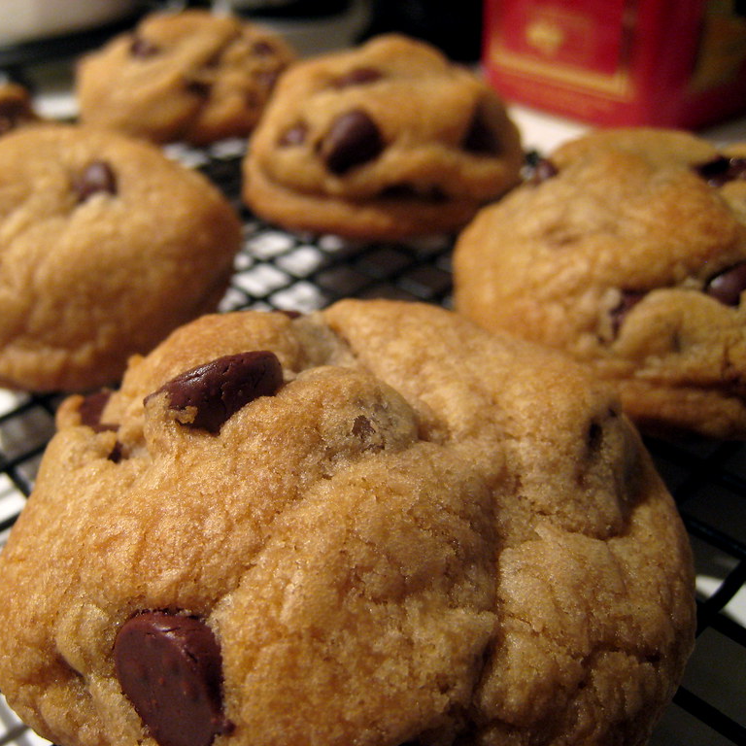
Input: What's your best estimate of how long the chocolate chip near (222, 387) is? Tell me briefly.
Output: close to 0.5 inches
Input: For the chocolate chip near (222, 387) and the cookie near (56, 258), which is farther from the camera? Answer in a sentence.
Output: That's the cookie.
